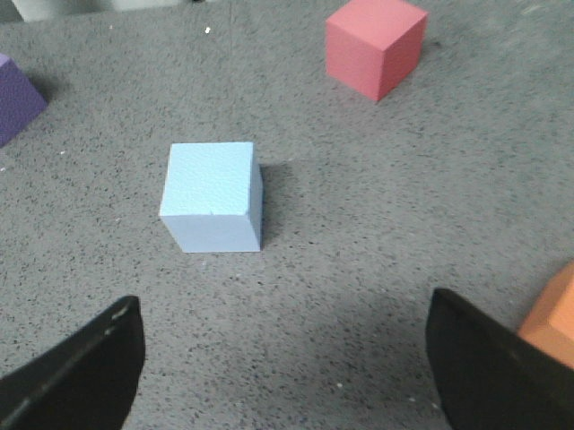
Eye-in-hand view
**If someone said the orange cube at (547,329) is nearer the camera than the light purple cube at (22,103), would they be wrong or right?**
Right

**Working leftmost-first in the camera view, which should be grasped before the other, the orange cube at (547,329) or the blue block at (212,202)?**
The blue block

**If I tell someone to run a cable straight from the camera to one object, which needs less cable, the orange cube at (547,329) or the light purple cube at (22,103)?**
The orange cube

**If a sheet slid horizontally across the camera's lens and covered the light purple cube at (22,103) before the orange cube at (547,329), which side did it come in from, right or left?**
Left

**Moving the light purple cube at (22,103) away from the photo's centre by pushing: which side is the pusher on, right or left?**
Right

